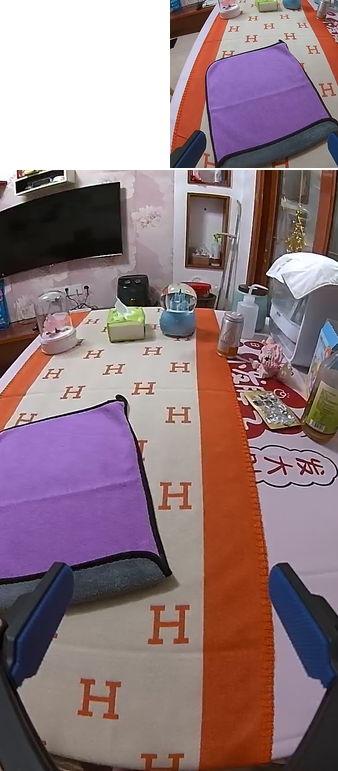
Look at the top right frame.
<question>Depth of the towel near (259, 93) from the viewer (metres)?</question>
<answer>0.382 metres</answer>
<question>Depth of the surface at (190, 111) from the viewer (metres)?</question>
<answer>0.370 metres</answer>
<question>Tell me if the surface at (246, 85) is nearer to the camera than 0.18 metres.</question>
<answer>no</answer>
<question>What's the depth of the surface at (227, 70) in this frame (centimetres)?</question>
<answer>44.3 centimetres</answer>
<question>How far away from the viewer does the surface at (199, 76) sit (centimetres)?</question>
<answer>44.7 centimetres</answer>
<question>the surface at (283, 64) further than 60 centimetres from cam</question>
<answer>no</answer>
